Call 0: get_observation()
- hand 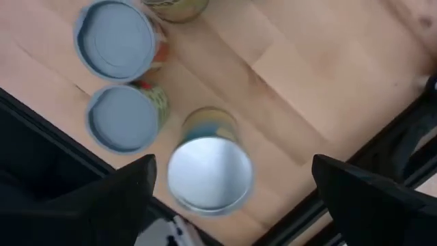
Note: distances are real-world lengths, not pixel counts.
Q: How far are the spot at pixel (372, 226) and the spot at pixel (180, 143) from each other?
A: 4.9 in
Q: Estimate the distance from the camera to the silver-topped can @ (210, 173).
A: 6.5 in
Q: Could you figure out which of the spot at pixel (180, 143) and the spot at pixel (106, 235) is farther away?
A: the spot at pixel (180, 143)
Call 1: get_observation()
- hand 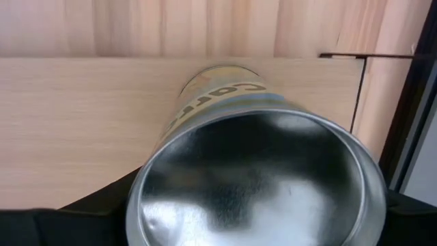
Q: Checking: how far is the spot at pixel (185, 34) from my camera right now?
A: 7.0 in
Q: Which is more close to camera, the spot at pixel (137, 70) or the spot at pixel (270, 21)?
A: the spot at pixel (137, 70)
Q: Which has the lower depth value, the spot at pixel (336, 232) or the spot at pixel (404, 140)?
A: the spot at pixel (336, 232)
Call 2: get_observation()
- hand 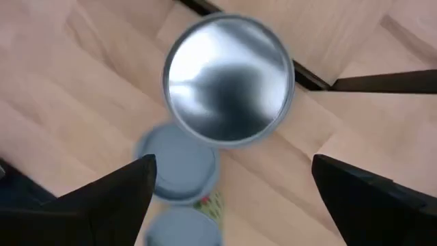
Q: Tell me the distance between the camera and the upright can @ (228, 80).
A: 4.6 in
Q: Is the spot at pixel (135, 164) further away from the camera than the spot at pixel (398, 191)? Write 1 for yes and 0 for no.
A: 1
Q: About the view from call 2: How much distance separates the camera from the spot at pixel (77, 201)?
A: 2.4 in
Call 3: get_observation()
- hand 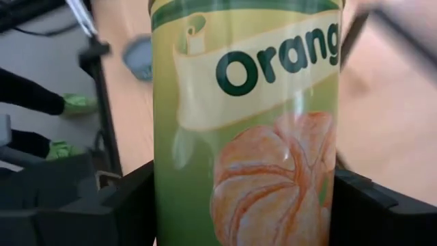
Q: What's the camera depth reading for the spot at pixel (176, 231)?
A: 2.7 in
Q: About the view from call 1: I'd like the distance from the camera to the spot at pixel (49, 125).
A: 6.0 in
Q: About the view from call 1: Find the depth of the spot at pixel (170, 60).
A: 5.7 in
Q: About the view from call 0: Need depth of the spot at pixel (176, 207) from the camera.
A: 11.1 in
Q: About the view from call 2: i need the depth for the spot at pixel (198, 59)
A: 4.7 in
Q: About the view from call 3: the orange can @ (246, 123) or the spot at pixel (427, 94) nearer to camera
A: the orange can @ (246, 123)
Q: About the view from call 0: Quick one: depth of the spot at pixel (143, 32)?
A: 6.8 in
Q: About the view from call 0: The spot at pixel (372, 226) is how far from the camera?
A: 2.8 in
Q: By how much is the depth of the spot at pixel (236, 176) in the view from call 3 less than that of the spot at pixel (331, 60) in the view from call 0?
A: 6.7 in
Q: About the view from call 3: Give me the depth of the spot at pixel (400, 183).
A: 7.8 in
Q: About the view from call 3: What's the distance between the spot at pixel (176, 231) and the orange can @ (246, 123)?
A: 1.6 in
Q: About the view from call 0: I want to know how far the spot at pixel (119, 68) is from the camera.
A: 7.1 in
